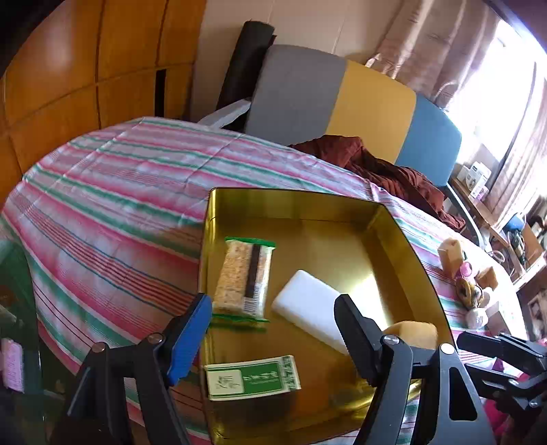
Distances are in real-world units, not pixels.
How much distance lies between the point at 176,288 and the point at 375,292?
25.1 centimetres

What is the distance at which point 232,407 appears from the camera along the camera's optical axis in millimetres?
141

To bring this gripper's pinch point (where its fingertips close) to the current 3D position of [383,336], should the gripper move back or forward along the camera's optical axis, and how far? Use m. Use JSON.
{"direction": "back", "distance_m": 0.057}

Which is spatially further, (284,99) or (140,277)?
(284,99)

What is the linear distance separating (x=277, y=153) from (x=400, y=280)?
14.60 inches

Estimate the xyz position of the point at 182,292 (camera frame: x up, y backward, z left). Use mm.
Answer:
(-57, -208, 97)

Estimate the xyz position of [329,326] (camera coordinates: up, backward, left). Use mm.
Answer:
(-86, -189, -56)

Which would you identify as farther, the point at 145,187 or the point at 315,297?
the point at 145,187

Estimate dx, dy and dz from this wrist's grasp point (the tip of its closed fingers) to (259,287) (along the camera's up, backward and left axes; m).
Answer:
(-0.013, -0.076, 0.012)

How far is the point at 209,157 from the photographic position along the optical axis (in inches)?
15.66

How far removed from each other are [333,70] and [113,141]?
36.05 inches

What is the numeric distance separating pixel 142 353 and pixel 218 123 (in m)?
0.714

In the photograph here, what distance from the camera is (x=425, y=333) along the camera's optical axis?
0.420 feet

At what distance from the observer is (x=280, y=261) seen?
263 mm

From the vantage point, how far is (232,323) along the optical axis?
0.650 ft

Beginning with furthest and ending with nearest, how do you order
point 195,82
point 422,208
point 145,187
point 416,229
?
point 195,82, point 422,208, point 416,229, point 145,187

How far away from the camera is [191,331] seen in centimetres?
8.8

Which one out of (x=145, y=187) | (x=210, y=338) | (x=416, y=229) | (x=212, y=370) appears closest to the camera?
(x=212, y=370)

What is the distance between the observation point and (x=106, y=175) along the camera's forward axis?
30.6 cm

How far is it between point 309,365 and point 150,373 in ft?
0.564

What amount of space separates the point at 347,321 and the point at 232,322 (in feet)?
0.445

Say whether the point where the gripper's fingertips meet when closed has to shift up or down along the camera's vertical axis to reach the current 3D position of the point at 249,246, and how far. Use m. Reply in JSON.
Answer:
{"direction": "up", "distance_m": 0.027}

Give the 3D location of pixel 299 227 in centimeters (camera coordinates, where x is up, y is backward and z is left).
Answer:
(1.8, -30.8, -4.1)

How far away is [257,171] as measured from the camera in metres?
0.391

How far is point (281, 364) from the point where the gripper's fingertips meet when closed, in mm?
67

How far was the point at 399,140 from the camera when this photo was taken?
79.6cm
